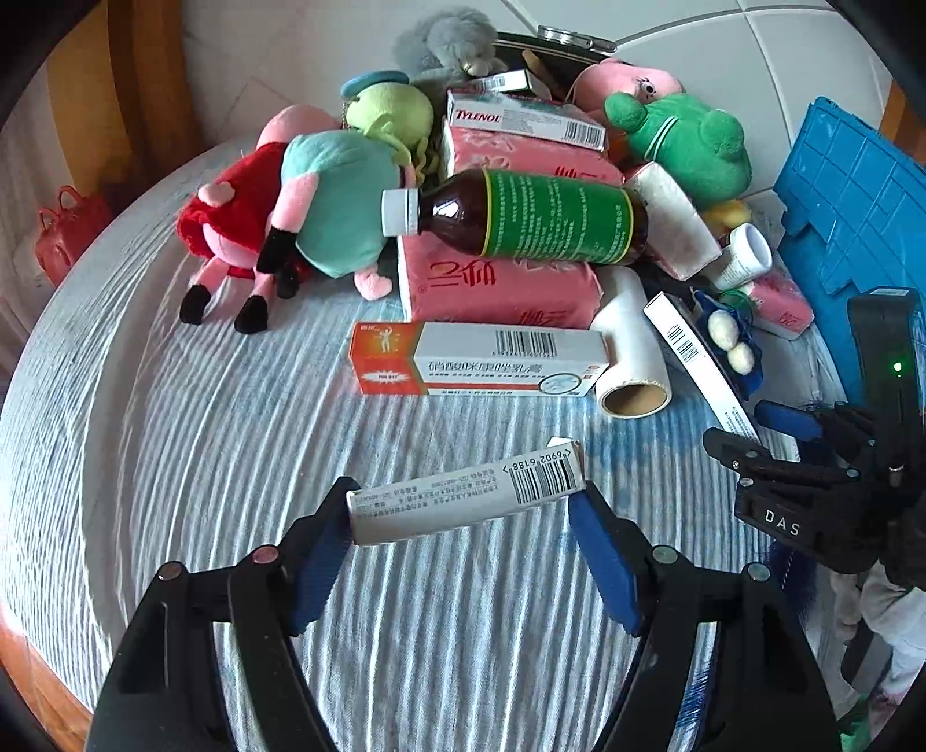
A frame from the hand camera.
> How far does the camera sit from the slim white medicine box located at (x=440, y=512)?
about 9.6 centimetres
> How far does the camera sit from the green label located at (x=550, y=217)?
about 15.9 centimetres
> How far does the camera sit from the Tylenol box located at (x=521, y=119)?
about 18.7 centimetres
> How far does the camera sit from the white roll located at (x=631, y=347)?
about 17.2 centimetres
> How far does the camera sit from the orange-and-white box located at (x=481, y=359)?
about 17.1 centimetres
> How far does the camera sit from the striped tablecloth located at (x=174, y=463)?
about 15.3 centimetres
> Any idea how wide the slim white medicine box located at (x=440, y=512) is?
about 1.6 centimetres
